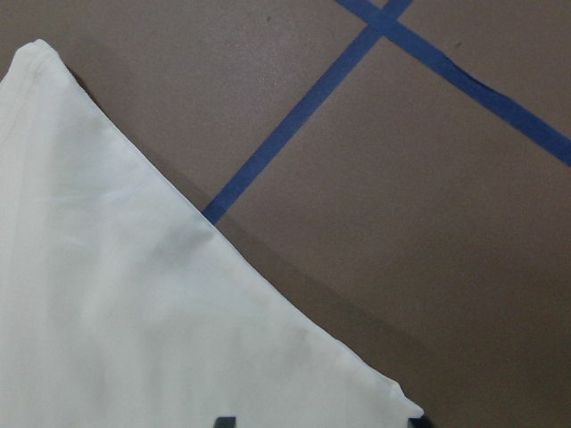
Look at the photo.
Operator: What's the distance from my viewpoint to the surface at column 91, row 45, in cm?
Robot: 25.6 cm
Operator: distance from camera to the surface at column 528, row 204, in cm?
Robot: 18.4 cm
Operator: i need the depth for the surface at column 420, row 13
[cm]
Robot: 20.8 cm
Operator: i need the depth for the surface at column 116, row 388
[cm]
Robot: 21.7 cm
Operator: Which object has the greater depth, the surface at column 42, row 342 or the surface at column 13, row 15?
Robot: The surface at column 13, row 15
Operator: distance camera the surface at column 343, row 152
[cm]
Robot: 20.7 cm
